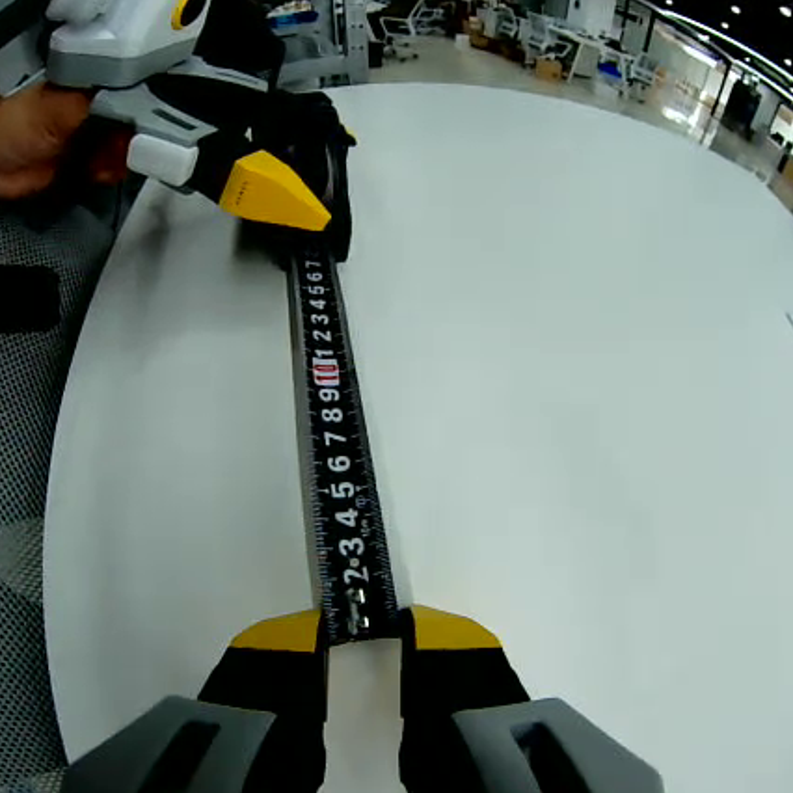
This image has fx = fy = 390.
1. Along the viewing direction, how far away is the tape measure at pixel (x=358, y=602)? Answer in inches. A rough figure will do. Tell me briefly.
The tape measure at pixel (x=358, y=602) appears at a camera distance of 4 in.
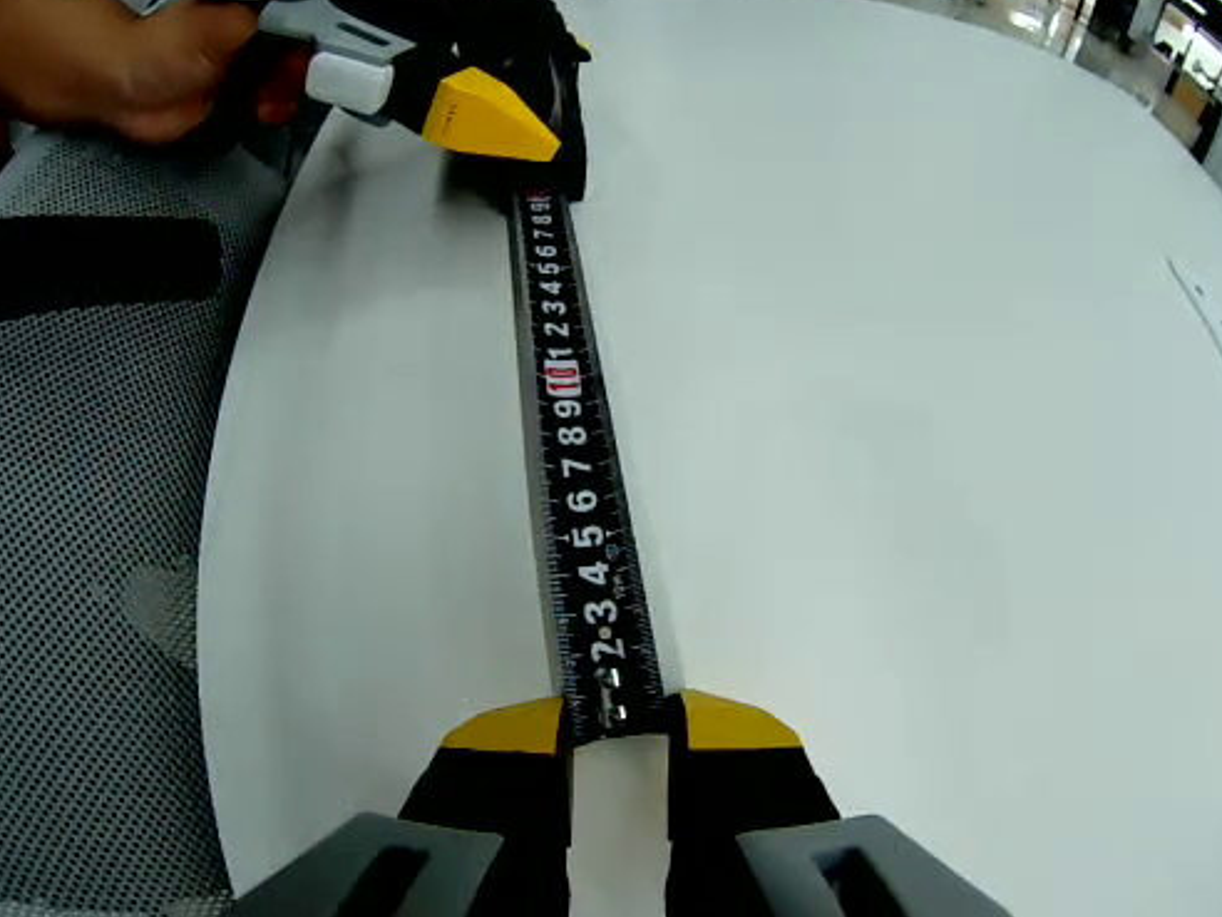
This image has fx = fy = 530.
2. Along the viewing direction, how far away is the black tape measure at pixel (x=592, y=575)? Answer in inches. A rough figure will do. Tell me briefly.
The black tape measure at pixel (x=592, y=575) appears at a camera distance of 5 in.
